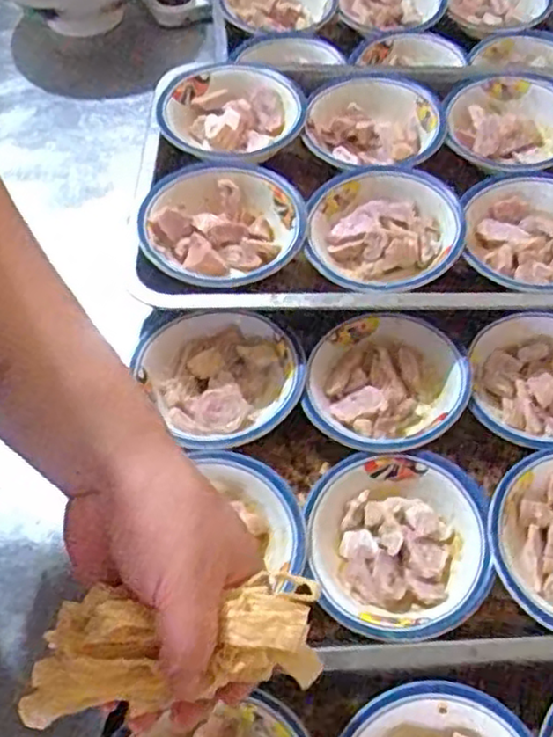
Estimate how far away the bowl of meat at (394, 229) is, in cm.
56.4
